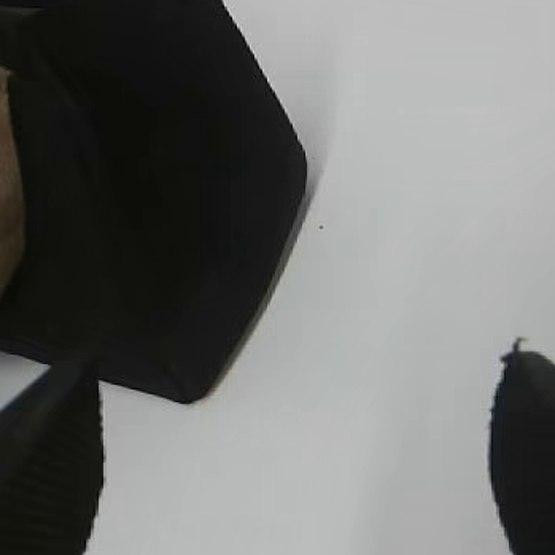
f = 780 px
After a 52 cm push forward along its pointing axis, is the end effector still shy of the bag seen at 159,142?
no

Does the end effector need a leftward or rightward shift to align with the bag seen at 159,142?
left

